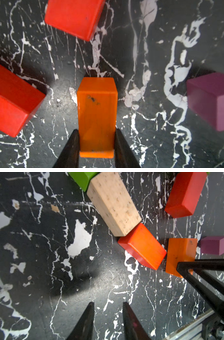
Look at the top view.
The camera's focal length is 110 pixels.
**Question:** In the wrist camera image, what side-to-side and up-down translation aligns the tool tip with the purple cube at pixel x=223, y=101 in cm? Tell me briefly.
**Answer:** The move is 8.4cm right and 3.5cm up.

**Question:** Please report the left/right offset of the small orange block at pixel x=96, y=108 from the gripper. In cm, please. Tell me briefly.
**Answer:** 0.7cm left to line up with the small orange block at pixel x=96, y=108.

